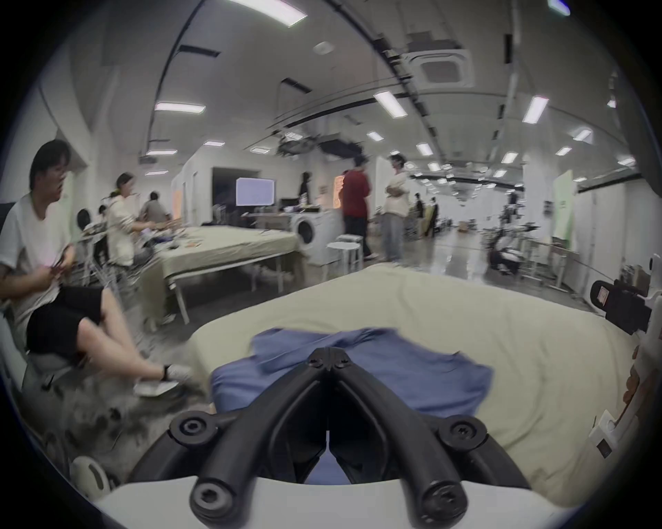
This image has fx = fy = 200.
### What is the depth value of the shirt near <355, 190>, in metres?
2.638 metres.

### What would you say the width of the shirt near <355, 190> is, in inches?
16.6 inches.

